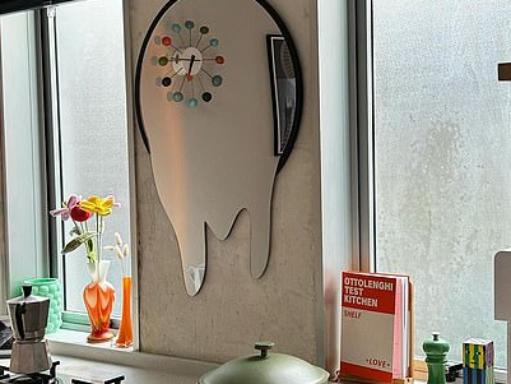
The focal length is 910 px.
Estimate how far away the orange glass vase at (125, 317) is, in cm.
285.4
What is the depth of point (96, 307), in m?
2.93
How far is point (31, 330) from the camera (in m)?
2.47
